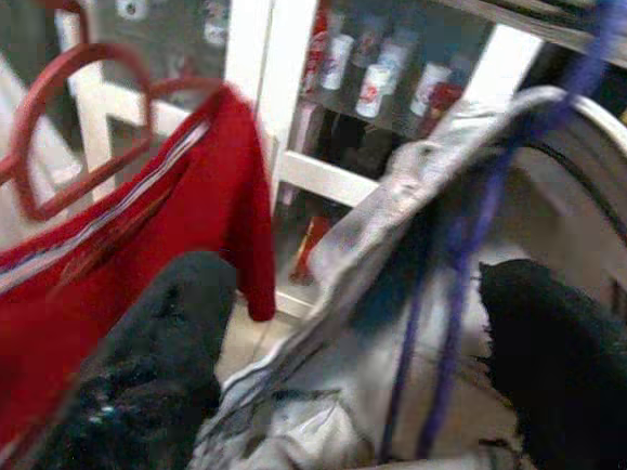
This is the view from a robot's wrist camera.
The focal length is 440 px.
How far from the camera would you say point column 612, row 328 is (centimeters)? 6.7 centimeters from the camera.
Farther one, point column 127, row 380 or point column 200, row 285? That's point column 200, row 285.
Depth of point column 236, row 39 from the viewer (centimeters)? 70.2 centimeters from the camera.
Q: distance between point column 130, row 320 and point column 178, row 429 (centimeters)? Around 1.8 centimeters.
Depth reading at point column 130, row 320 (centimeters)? 6.9 centimeters from the camera.
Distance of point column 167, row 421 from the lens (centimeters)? I'd estimate 6.6 centimeters.
